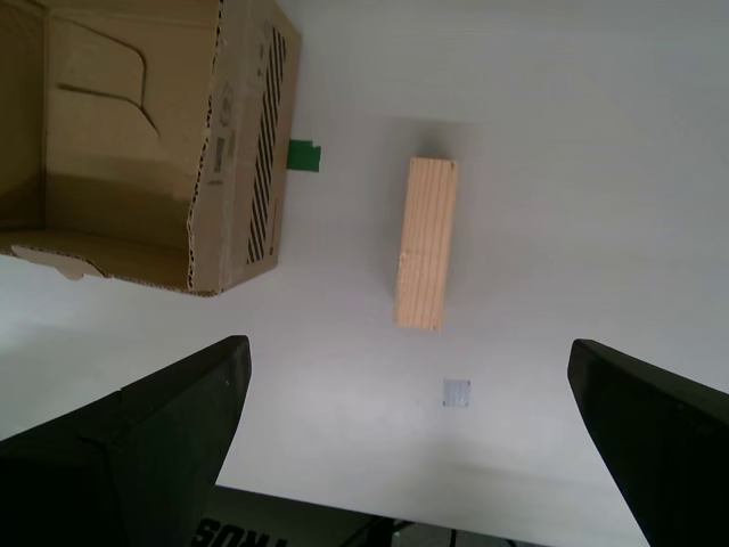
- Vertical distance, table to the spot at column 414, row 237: 62 millimeters
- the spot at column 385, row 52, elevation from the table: 0 millimeters
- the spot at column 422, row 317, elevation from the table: 62 millimeters
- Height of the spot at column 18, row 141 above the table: 35 millimeters
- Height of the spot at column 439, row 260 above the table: 63 millimeters
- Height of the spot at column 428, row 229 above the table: 62 millimeters
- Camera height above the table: 389 millimeters
